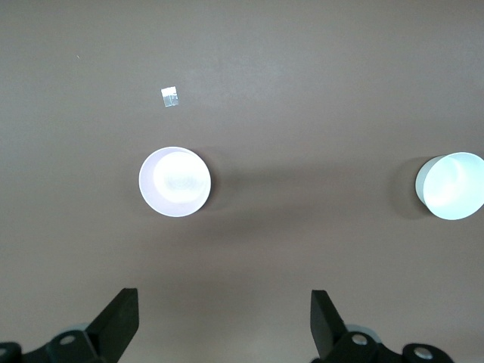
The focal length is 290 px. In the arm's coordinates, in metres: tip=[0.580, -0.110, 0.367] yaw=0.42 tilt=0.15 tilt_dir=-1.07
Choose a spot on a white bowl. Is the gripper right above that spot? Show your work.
White bowl: pixel (175, 183)
Spot straight below the gripper: (235, 170)
Gap right in the image ≈ -0.108 m
Gap up in the image ≈ -0.021 m
Image right, in the arm's axes = (cos(yaw), sin(yaw)) = (cos(0.42), sin(0.42)) = (0.913, 0.408)
Image up, in the arm's axes = (-sin(yaw), cos(yaw)) = (-0.408, 0.913)
Move = gap right × image right + gap up × image up = -0.108 × (0.913, 0.408) + (-0.021) × (-0.408, 0.913) = (-0.090, -0.063) m
New position = tip + move = (0.580, -0.110) + (-0.090, -0.063) = (0.490, -0.173) m
Distance to move = √((-0.090)² + (-0.063)²) = 0.110 m
Lined up (within 0.02 m)? 0.110 ≥ 0.02, so no
